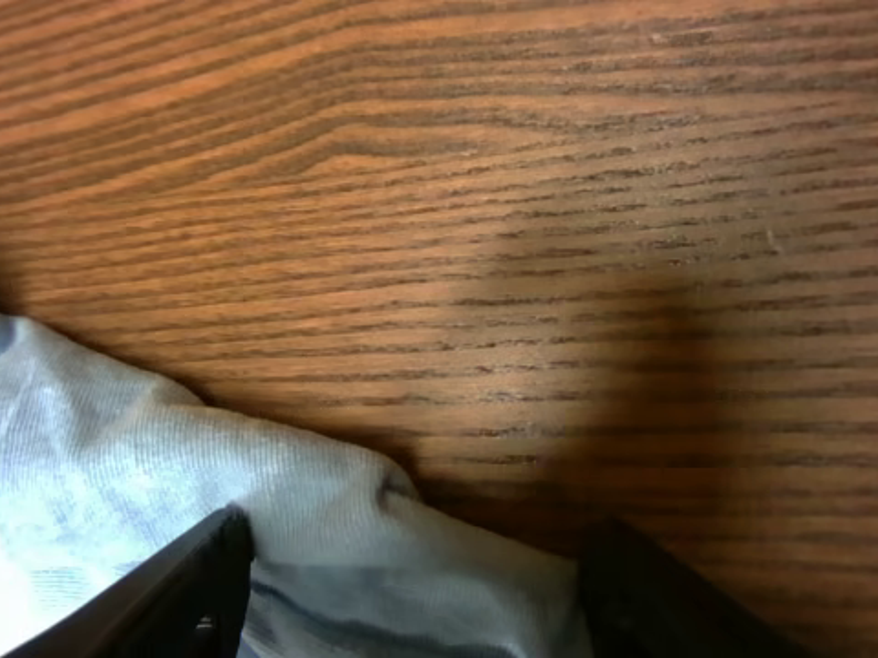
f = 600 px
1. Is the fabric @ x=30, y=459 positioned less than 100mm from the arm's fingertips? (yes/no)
Yes.
